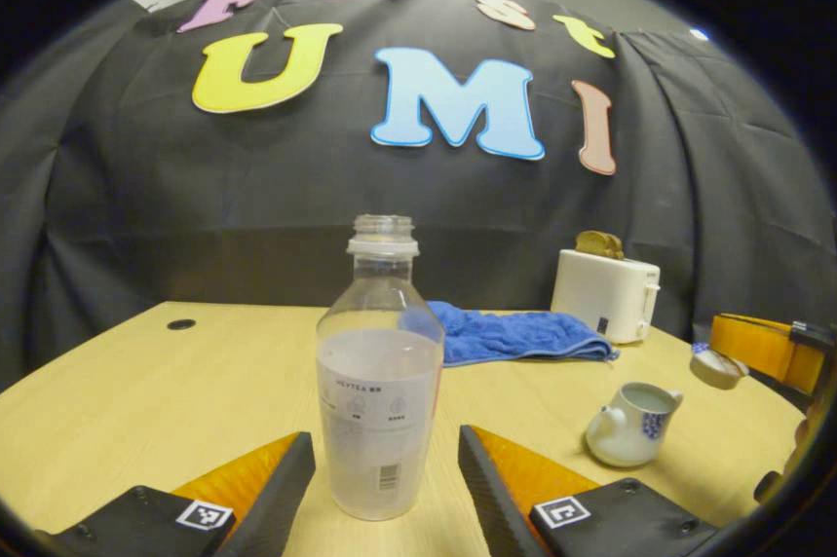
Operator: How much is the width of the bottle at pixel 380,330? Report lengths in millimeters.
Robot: 57 mm
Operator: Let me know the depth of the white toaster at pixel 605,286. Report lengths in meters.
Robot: 0.466 m
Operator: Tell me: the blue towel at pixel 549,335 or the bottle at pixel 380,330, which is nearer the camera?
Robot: The bottle
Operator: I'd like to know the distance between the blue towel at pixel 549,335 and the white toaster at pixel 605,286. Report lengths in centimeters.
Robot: 17.2 cm
